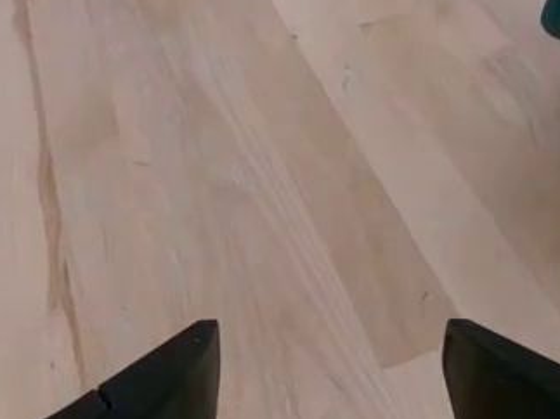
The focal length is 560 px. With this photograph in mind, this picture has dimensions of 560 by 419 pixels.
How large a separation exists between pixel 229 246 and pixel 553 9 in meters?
0.202

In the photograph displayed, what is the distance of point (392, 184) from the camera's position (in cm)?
33.5

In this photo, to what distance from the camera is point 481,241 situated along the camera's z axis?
30.8cm

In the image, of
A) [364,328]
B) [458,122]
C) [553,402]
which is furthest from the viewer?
[458,122]

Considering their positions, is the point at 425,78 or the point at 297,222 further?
the point at 425,78

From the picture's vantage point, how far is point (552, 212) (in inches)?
12.46

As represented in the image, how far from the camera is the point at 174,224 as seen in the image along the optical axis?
327 mm

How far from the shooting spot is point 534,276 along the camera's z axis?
293 mm

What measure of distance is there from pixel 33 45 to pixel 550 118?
37.7cm

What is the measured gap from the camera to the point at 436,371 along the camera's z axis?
0.868ft

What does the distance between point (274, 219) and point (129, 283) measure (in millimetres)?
89

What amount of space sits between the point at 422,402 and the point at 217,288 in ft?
0.390

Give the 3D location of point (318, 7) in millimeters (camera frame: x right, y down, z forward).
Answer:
(29, -156, 445)

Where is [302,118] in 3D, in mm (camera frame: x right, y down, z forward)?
(15, -59, 373)

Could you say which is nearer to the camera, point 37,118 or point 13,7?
point 37,118

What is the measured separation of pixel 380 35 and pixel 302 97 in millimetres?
86

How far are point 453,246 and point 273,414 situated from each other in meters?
0.133

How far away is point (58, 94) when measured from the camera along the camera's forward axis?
15.91 inches

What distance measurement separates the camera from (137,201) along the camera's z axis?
1.114 ft

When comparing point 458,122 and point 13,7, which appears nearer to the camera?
point 458,122

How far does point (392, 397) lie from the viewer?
25.8 centimetres

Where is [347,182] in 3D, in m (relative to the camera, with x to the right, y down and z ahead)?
(0.040, -0.016, 0.338)

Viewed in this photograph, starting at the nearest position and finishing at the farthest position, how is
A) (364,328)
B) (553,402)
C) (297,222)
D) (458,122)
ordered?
(553,402), (364,328), (297,222), (458,122)
